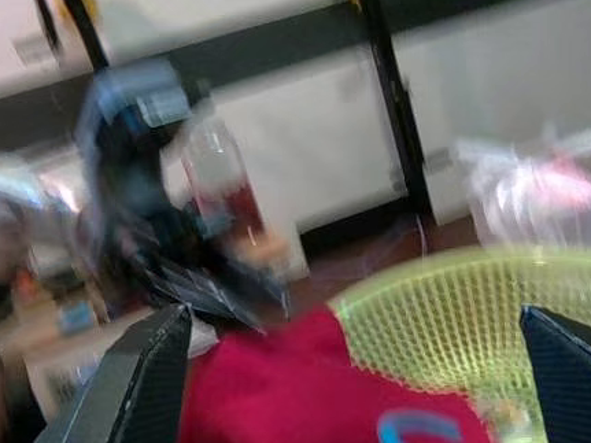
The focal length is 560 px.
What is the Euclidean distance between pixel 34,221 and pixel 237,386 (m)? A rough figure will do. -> 0.19 m
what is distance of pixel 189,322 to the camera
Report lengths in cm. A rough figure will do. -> 11 cm
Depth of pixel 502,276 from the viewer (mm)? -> 545 mm
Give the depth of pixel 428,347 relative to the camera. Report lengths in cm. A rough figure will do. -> 55 cm
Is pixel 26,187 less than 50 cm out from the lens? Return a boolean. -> true
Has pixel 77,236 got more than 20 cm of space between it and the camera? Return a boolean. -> true
